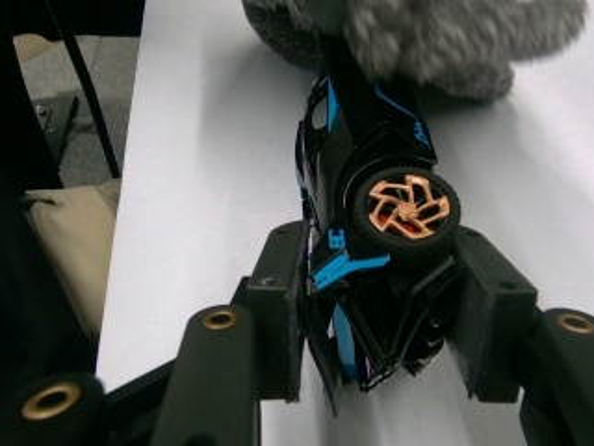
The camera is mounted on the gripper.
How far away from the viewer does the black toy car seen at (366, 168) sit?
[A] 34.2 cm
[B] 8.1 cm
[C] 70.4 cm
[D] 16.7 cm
B
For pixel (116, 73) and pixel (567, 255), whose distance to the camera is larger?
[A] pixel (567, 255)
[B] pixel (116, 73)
B
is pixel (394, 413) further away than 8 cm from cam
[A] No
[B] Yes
B
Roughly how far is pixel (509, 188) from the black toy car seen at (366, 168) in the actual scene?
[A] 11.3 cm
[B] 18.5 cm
A
